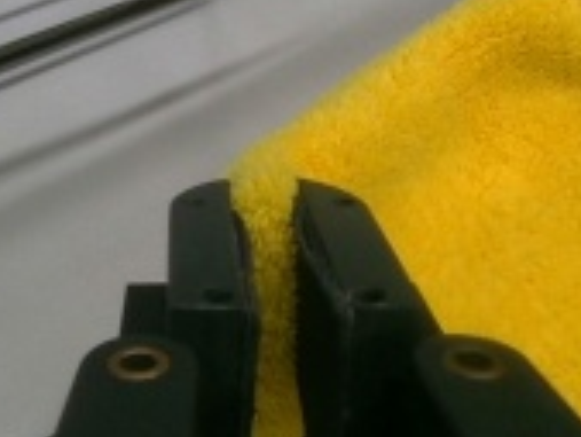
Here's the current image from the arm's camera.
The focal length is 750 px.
Operator: Give the depth of the spot at pixel (390, 411) relative to the camera. No need to be exact.
Robot: 76 mm
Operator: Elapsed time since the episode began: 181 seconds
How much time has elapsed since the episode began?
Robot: 181 seconds
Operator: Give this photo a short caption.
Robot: Robot gripper at work
Operator: Please report the distance between the lens and the spot at pixel (42, 87). No need to be exact.
Robot: 160 mm
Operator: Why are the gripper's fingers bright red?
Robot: They aren't red; the gripper's fingers are black.
Operator: Quick one: depth of the spot at pixel (225, 56)? No need to be exact.
Robot: 182 mm
Operator: what depth is the yellow cloth at (558, 201) at
No need to be exact.
Robot: 147 mm
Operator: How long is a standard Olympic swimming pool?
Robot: A standard Olympic swimming pool is 50 metres long.
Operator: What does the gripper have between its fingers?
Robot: It has part of a fuzzy yellow cloth between its fingers.
